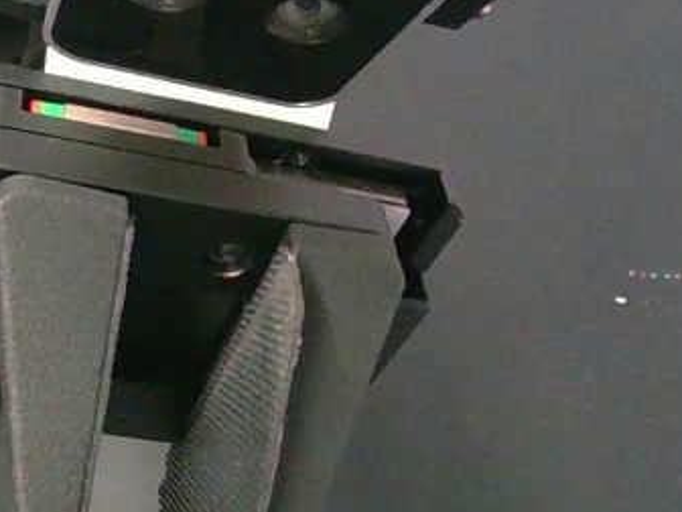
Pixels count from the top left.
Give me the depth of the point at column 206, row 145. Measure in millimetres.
140 millimeters
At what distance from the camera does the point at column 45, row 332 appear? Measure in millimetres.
117 millimeters
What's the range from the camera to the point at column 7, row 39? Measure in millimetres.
222 millimeters
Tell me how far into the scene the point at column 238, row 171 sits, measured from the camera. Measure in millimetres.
138 millimeters
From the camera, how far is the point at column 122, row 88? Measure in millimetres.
134 millimeters
